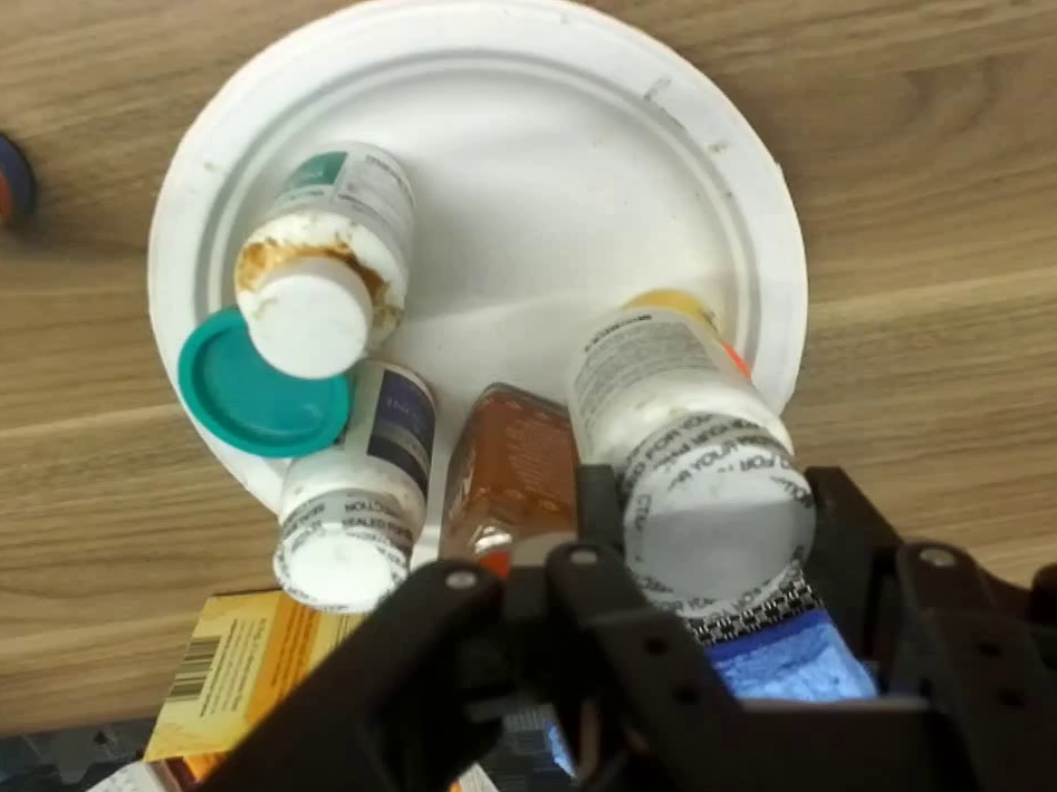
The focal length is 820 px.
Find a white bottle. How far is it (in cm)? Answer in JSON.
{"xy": [319, 271], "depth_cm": 18.6}
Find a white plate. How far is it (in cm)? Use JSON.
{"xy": [597, 176], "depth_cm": 26.8}
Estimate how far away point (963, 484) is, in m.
0.349
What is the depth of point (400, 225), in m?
0.224
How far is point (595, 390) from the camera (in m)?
0.195
